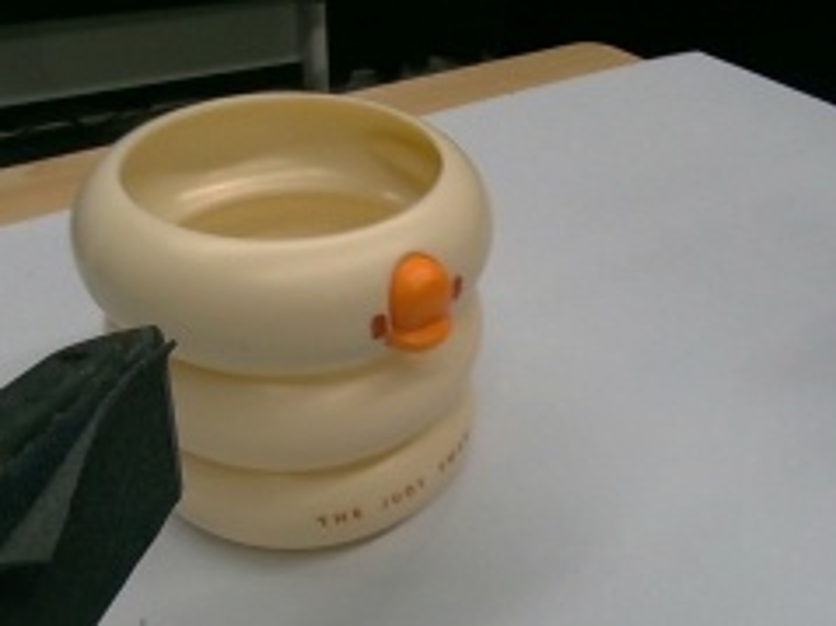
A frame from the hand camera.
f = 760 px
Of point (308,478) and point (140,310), point (140,310) is higher.
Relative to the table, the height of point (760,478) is 0cm.
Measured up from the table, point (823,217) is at 0cm.
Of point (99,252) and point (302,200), point (99,252) is higher.
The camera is 19cm above the table.
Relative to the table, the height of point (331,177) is 8cm.
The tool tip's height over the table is 11cm.
